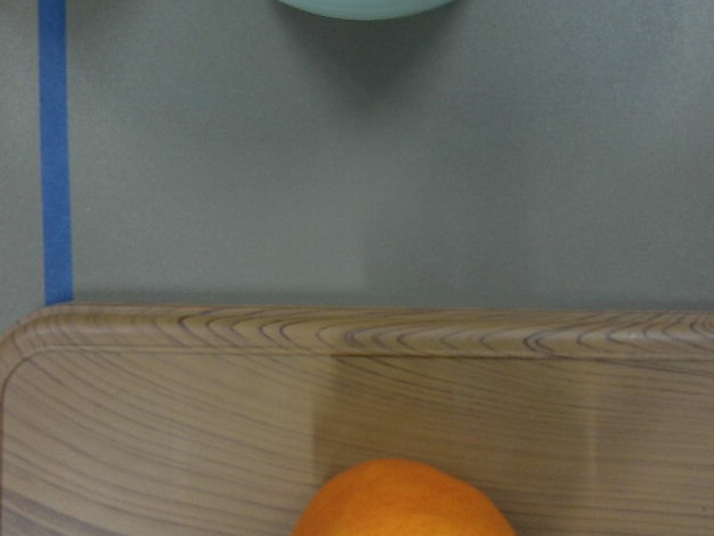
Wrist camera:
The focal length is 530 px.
Guess how far the point at [61, 503] is from the lens. Give it in inches.
Answer:
6.9
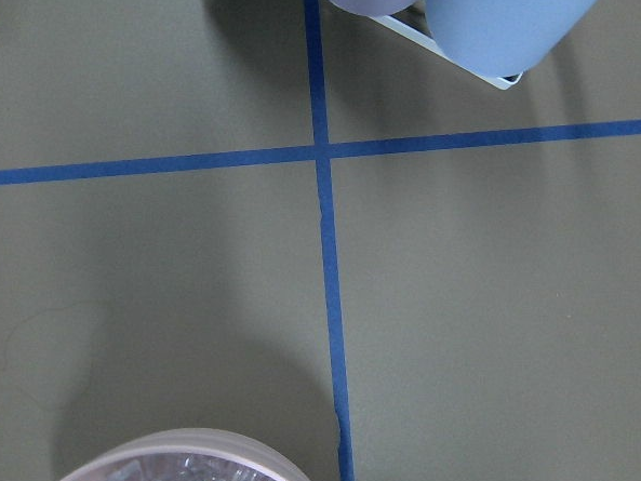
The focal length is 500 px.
Guess how far the point at [560, 393] is from the lens. Give it in inches.
Answer:
13.8
